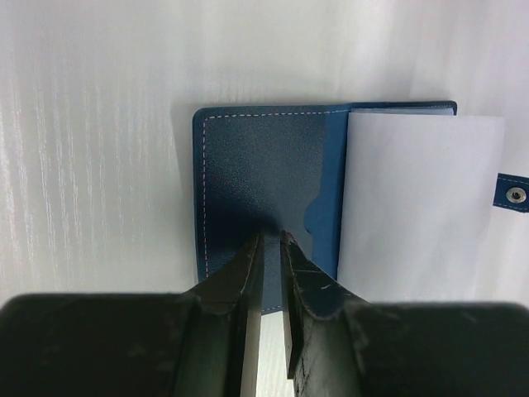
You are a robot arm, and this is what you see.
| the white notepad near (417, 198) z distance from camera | 14 cm |
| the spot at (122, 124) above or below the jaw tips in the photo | above |
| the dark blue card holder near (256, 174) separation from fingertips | 3 cm |
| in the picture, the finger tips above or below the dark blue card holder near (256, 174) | below |
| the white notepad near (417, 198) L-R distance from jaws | 7 cm right |
